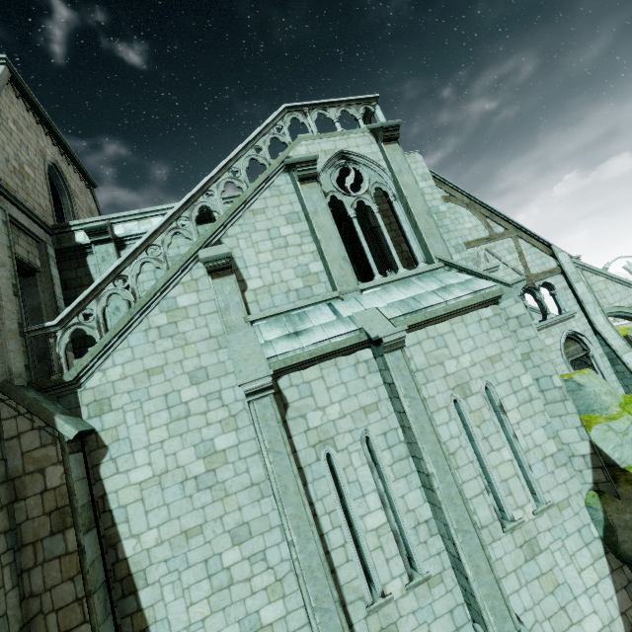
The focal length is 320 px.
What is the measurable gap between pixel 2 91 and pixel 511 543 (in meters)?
19.5

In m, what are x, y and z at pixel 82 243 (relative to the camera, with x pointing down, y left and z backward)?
(-2.37, 7.61, -10.30)

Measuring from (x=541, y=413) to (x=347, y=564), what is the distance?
19.5 ft

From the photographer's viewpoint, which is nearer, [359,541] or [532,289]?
[359,541]

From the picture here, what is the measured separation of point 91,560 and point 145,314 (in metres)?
5.06

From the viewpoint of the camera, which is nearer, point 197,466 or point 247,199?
point 197,466

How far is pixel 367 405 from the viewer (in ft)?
23.9

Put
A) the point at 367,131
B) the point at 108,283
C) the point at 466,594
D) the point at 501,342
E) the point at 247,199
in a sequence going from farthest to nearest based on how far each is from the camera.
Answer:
the point at 367,131
the point at 247,199
the point at 501,342
the point at 108,283
the point at 466,594

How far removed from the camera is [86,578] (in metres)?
5.78

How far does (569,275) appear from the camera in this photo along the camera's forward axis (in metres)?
14.7

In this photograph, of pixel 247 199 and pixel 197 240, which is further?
pixel 247 199

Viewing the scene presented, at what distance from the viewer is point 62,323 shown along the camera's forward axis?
24.2 feet

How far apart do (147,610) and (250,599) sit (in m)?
2.03

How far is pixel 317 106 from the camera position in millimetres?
10562

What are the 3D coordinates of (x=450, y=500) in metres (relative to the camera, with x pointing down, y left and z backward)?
(3.80, -2.78, -6.53)

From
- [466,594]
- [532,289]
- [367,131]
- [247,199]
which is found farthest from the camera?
[532,289]

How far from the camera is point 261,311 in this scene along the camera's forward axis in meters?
8.46

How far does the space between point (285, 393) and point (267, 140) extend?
25.6ft

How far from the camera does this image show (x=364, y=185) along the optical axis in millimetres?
10266

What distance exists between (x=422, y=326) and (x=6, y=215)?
11.0 m

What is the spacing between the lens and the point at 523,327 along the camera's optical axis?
8.37 meters

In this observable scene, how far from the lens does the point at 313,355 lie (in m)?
7.16

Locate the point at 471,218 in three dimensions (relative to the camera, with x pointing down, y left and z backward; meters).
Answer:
(-4.56, -7.29, -14.80)
